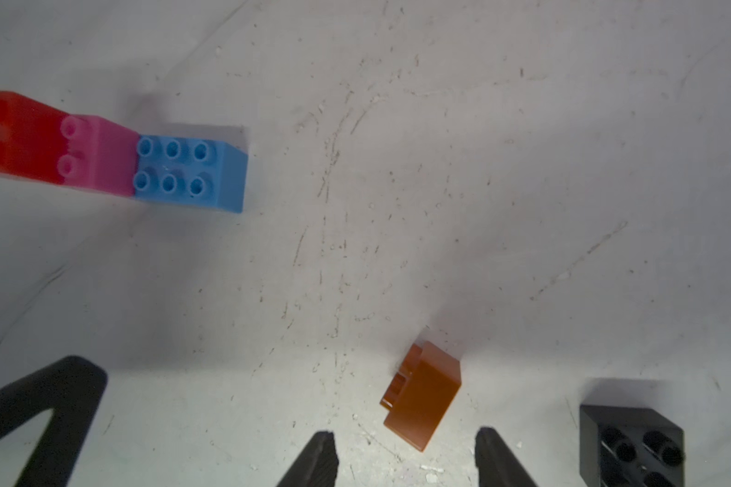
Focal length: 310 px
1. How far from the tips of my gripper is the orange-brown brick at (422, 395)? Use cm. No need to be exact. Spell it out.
three centimetres
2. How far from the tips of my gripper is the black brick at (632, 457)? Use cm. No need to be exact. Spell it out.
ten centimetres
